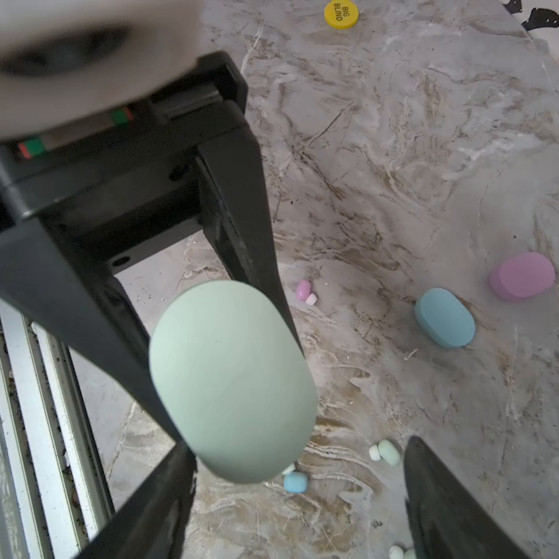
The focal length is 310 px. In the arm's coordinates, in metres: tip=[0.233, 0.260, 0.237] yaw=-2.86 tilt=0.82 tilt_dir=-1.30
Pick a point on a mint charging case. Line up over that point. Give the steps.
Mint charging case: pixel (232, 382)
Spot straight below the gripper: (297, 455)
Error right in the image ~ -0.018 m
Error up in the image ~ 0.019 m
Image right, in the arm's axes = (cos(yaw), sin(yaw)) = (cos(-2.86), sin(-2.86)) = (-0.961, -0.278)
Image up, in the arm's axes = (-sin(yaw), cos(yaw)) = (0.278, -0.961)
Move = error right * image right + error up * image up = -0.018 * (-0.961, -0.278) + 0.019 * (0.278, -0.961) = (0.023, -0.013) m
Goal = tip + move = (0.233, 0.260) + (0.023, -0.013) = (0.256, 0.247) m
Length of the move = sqrt(0.023**2 + (-0.013)**2) = 0.026 m
Lined up before the move (within 0.02 m)? 0.026 >= 0.02, so no
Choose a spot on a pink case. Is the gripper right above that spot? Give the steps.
Pink case: pixel (521, 276)
Spot straight below the gripper: (297, 455)
Error right in the image ~ 0.234 m
Error up in the image ~ 0.124 m
Image right, in the arm's axes = (cos(yaw), sin(yaw)) = (cos(-2.86), sin(-2.86)) = (-0.961, -0.278)
Image up, in the arm's axes = (-sin(yaw), cos(yaw)) = (0.278, -0.961)
Move = error right * image right + error up * image up = 0.234 * (-0.961, -0.278) + 0.124 * (0.278, -0.961) = (-0.190, -0.184) m
Goal = tip + move = (0.233, 0.260) + (-0.190, -0.184) = (0.043, 0.076) m
Length of the move = sqrt((-0.190)**2 + (-0.184)**2) = 0.264 m
Lined up (within 0.02 m)? 0.264 >= 0.02, so no
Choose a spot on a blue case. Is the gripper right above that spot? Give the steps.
Blue case: pixel (444, 316)
Spot straight below the gripper: (297, 455)
Error right in the image ~ 0.147 m
Error up in the image ~ 0.086 m
Image right, in the arm's axes = (cos(yaw), sin(yaw)) = (cos(-2.86), sin(-2.86)) = (-0.961, -0.278)
Image up, in the arm's axes = (-sin(yaw), cos(yaw)) = (0.278, -0.961)
Move = error right * image right + error up * image up = 0.147 * (-0.961, -0.278) + 0.086 * (0.278, -0.961) = (-0.117, -0.124) m
Goal = tip + move = (0.233, 0.260) + (-0.117, -0.124) = (0.116, 0.136) m
Length of the move = sqrt((-0.117)**2 + (-0.124)**2) = 0.170 m
Lined up (within 0.02 m)? 0.170 >= 0.02, so no
